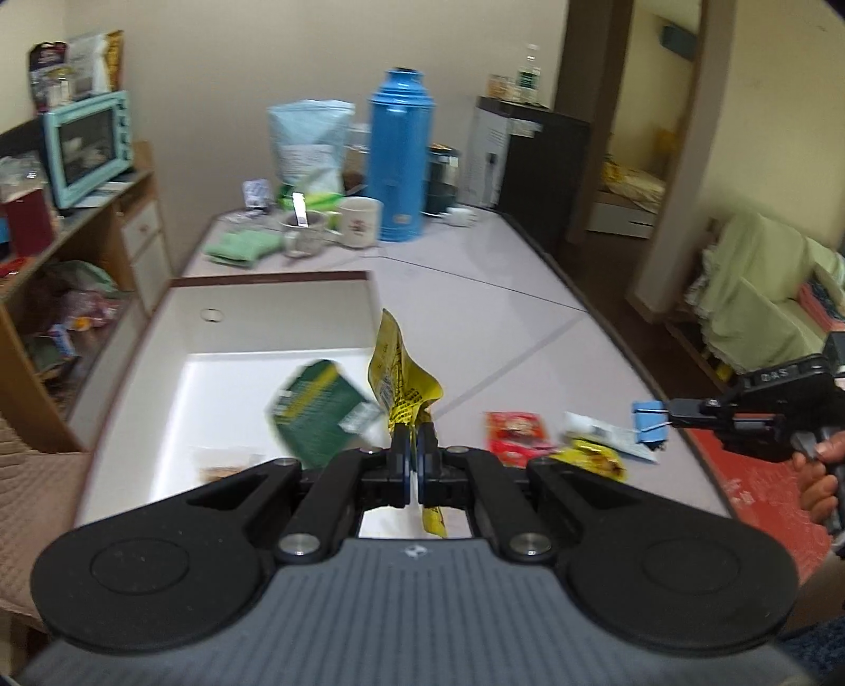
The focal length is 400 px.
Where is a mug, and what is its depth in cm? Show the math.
Position in the image: (359, 222)
Endpoints: (337, 220), (380, 225)
Span in the image = sqrt((380 - 337)**2 + (225 - 220)**2) = 43 px
Real span ~ 8.3 cm
Depth = focal length * real span / span in the image = 400 * 8.3 / 43 = 77.2 cm
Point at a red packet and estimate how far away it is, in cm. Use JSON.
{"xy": [515, 430], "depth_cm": 41.6}
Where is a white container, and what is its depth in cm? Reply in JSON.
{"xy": [264, 317], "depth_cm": 45.8}
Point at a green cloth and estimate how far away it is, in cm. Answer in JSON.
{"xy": [241, 248], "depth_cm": 66.9}
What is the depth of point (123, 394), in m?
0.275
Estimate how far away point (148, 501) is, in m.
0.292
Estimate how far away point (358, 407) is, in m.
0.367
